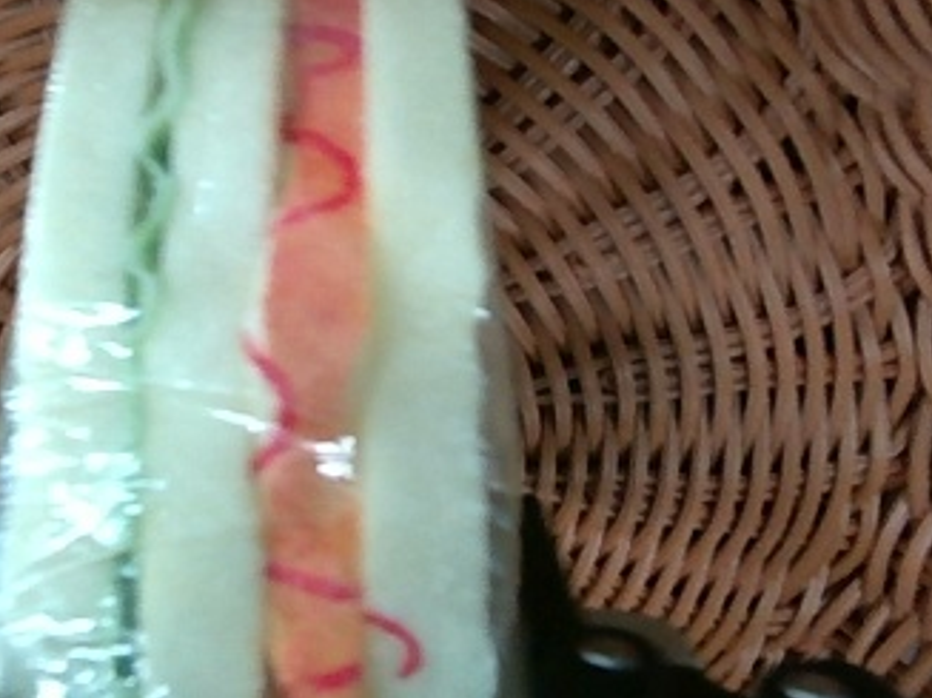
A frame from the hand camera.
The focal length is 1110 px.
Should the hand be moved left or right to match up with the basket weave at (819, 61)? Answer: Right.
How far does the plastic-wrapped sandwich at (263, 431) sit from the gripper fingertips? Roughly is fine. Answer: 0.06 m.
